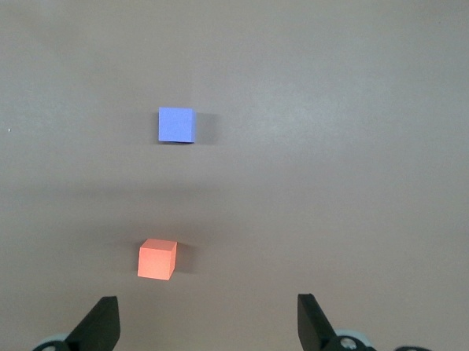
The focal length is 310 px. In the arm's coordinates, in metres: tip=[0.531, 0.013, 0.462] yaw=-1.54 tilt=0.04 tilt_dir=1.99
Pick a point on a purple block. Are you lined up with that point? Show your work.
Purple block: at (177, 125)
Spot straight below the gripper: (230, 188)
Gap right in the image ≈ -0.092 m
Gap up in the image ≈ 0.124 m
Image right, in the arm's axes = (cos(yaw), sin(yaw)) = (cos(-1.54), sin(-1.54)) = (0.031, -1.000)
Image up, in the arm's axes = (-sin(yaw), cos(yaw)) = (1.000, 0.031)
Move = gap right × image right + gap up × image up = -0.092 × (0.031, -1.000) + 0.124 × (1.000, 0.031) = (0.121, 0.096) m
Goal = tip + move = (0.531, 0.013) + (0.121, 0.096) = (0.652, 0.109) m
Distance to move = √(0.121² + 0.096²) = 0.154 m
Lined up (within 0.02 m)? 0.154 ≥ 0.02, so no
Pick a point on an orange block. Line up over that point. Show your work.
Orange block: at (157, 260)
Spot straight below the gripper: (230, 188)
Gap right in the image ≈ -0.139 m
Gap up in the image ≈ -0.130 m
Image right, in the arm's axes = (cos(yaw), sin(yaw)) = (cos(-1.54), sin(-1.54)) = (0.031, -1.000)
Image up, in the arm's axes = (-sin(yaw), cos(yaw)) = (1.000, 0.031)
Move = gap right × image right + gap up × image up = -0.139 × (0.031, -1.000) + (-0.130) × (1.000, 0.031) = (-0.134, 0.135) m
Goal = tip + move = (0.531, 0.013) + (-0.134, 0.135) = (0.397, 0.148) m
Distance to move = √((-0.134)² + 0.135²) = 0.190 m
Already lined up (within 0.02 m)? 0.190 ≥ 0.02, so no
